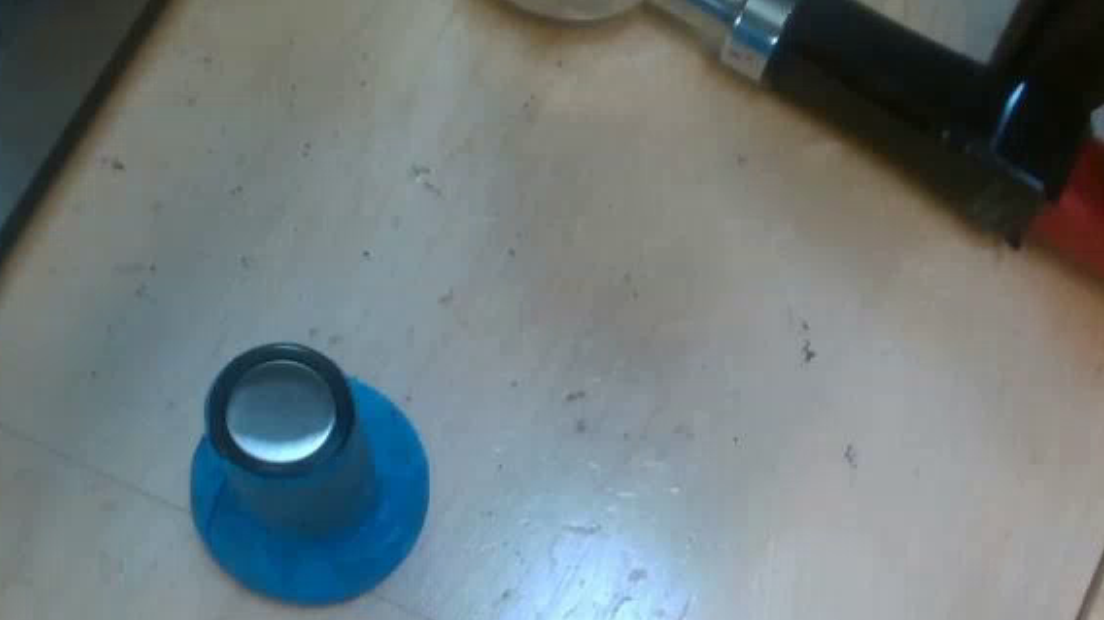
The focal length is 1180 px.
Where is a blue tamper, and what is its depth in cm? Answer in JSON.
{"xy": [311, 473], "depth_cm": 19.5}
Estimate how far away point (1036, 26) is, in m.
0.255
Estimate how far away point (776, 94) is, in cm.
29.3
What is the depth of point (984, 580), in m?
0.271
